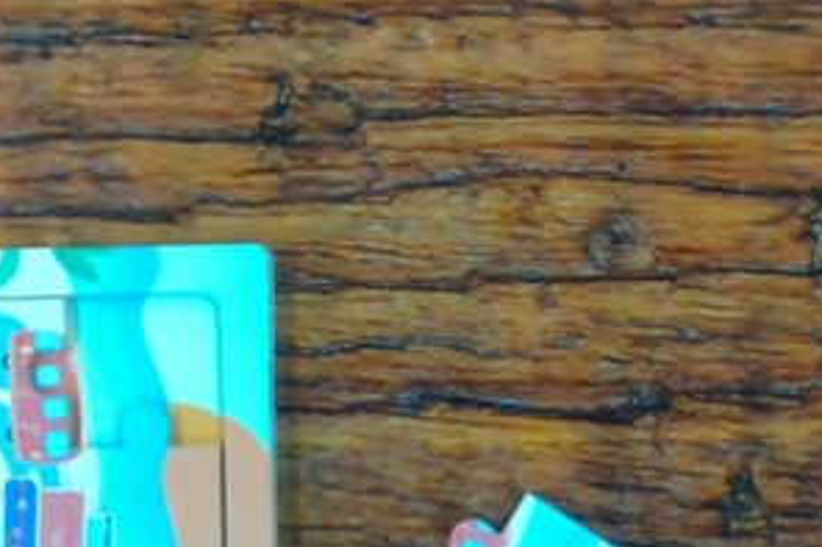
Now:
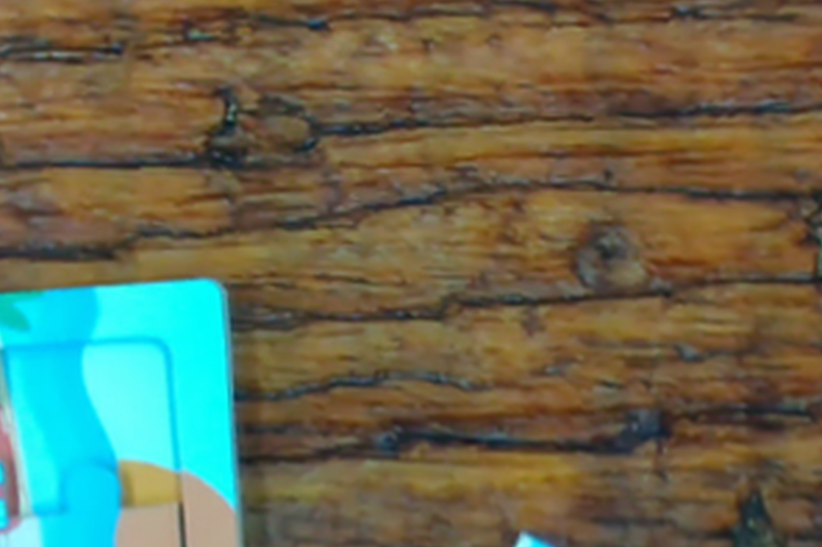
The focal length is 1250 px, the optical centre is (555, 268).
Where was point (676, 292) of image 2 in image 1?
[680, 278]
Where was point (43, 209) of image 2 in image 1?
[115, 175]
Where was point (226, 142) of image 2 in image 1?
[278, 123]
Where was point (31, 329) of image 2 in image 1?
[99, 280]
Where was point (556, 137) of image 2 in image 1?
[575, 129]
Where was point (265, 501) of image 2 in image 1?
[297, 447]
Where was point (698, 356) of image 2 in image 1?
[698, 338]
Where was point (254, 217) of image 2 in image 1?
[300, 191]
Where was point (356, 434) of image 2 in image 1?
[382, 392]
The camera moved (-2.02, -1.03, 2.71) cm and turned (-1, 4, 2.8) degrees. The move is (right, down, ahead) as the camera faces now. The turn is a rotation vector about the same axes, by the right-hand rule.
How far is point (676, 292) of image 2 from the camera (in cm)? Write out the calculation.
Match in image 1: (680, 278)
Lens distortion: small
Without the rotation = (680, 278) rotated by (1, -4, -2.8) degrees = (592, 252)
Parallax in x = 592 - 676 = -84 px
Pixels from centre = 592 - 555 = 37 px
Depth = (focal length · move right - pixels from centre · move ahead) / parallax = (1250 · (-2.02) - 37 · 2.71) / (-84) = (-2525 - 100.27) / (-84) = -2625.27 / (-84) = 31.3 cm
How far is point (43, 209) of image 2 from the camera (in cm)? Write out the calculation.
Match in image 1: (115, 175)
Lens distortion: small
Without the rotation = (115, 175) rotated by (1, -4, -2.8) degrees = (9, 175)
Parallax in x = 9 - 43 = -34 px
Pixels from centre = 9 - 555 = -546 px
Depth = (focal length · move right - pixels from centre · move ahead) / parallax = (1250 · (-2.02) - (-546) · 2.71) / (-34) = (-2525 - (-1479.66)) / (-34) = -1045.34 / (-34) = 30.7 cm
